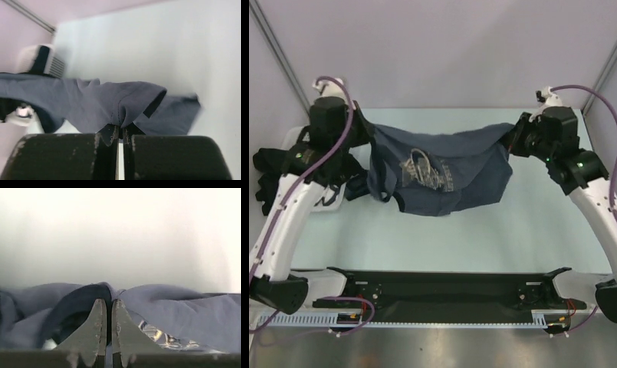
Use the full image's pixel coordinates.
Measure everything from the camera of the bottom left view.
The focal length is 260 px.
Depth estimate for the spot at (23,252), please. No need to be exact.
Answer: 48 cm, roughly.
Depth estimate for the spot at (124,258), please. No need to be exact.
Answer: 55 cm, roughly.
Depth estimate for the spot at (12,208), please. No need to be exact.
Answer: 49 cm, roughly.
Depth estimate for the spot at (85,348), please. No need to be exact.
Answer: 8 cm, roughly.
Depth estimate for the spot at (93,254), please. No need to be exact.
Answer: 53 cm, roughly.
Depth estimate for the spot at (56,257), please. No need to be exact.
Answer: 50 cm, roughly.
